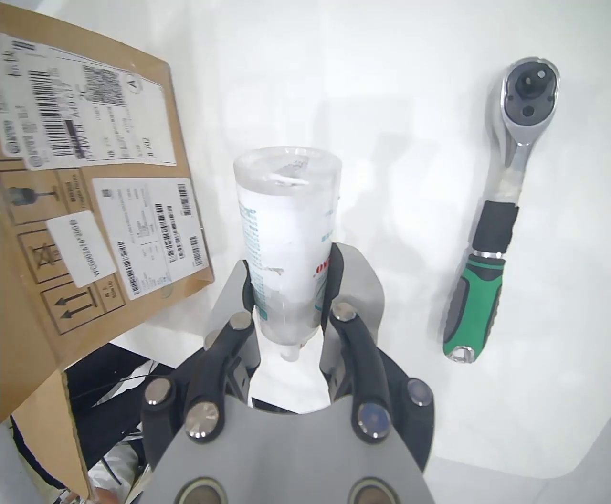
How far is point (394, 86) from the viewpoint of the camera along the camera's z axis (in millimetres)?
152

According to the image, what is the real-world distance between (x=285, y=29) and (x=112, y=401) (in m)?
1.086

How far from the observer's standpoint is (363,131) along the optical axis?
0.555 ft

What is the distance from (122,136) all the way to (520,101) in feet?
0.933

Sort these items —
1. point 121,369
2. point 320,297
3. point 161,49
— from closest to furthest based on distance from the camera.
point 320,297 < point 161,49 < point 121,369

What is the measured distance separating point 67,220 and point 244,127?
0.152m

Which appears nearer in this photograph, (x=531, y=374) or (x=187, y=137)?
(x=531, y=374)

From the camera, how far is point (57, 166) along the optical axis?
0.484ft

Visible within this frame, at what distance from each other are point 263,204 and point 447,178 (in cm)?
14.8

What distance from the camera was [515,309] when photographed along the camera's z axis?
0.167 meters

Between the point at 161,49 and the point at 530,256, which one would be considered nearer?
the point at 530,256

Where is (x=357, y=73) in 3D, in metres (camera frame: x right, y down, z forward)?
(0.043, -0.129, 0.158)

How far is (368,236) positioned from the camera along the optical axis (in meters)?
0.191

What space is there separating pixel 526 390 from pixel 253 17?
380 mm

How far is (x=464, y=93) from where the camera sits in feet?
0.455

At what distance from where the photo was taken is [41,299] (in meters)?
0.141

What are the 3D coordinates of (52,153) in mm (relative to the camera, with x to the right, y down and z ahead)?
(-167, -68, 144)

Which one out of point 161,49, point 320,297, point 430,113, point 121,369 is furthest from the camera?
point 121,369

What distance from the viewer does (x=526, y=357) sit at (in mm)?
172

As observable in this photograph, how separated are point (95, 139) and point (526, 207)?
31.8 centimetres

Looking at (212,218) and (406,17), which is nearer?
(406,17)

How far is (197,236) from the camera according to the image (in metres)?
0.262

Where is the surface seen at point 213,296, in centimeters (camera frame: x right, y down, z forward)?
(-10.7, 5.6, 29.0)
